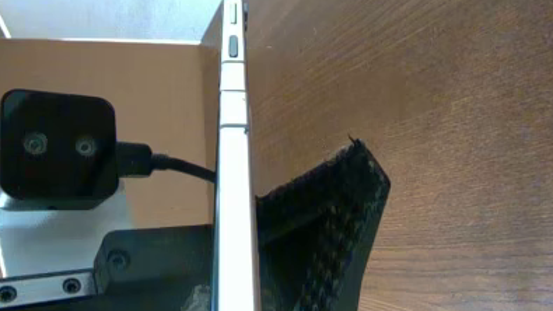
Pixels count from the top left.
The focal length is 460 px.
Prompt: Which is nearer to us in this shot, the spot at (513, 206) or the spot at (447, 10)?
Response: the spot at (513, 206)

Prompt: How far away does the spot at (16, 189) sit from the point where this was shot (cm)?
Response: 15.6 cm

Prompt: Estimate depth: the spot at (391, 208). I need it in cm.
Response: 32.6 cm

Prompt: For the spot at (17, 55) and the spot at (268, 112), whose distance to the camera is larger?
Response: the spot at (17, 55)

